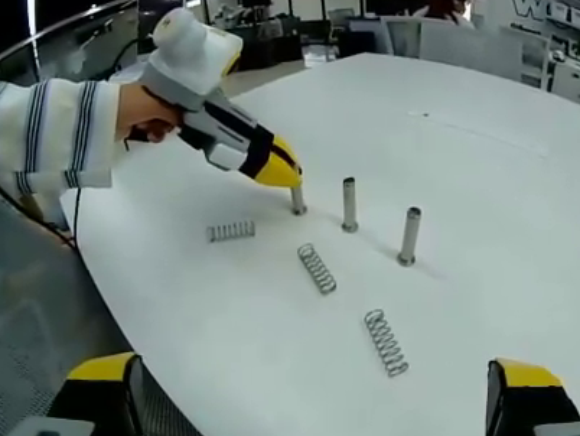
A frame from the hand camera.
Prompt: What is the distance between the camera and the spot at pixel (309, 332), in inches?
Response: approximately 9 inches

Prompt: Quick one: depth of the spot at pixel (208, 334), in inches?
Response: approximately 9 inches

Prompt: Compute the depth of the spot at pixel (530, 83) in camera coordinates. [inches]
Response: approximately 75 inches

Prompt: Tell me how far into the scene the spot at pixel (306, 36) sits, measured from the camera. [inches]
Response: approximately 184 inches

